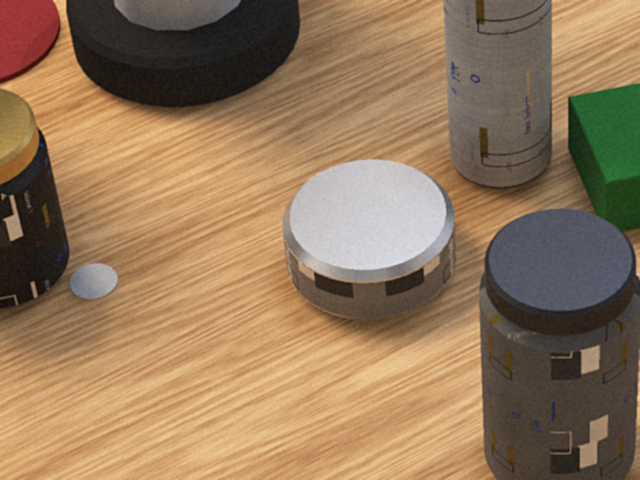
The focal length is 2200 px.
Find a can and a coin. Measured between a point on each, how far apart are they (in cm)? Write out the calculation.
Can: pixel (369, 239), depth ≈ 106.6 cm
Coin: pixel (93, 282), depth ≈ 110.6 cm
Offset in the image plane ≈ 14.0 cm
Depth offset = 110.6 - 106.6 = 4.0 cm
Total distance = sqrt(offset in the image plane^2 + depth offset^2) = sqrt(14.0^2 + 4.0^2) = 14.6 cm
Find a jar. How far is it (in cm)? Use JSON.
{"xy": [559, 348], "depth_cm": 90.8}
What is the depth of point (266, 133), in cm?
117.8
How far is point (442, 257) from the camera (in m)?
1.068
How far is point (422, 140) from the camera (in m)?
1.165
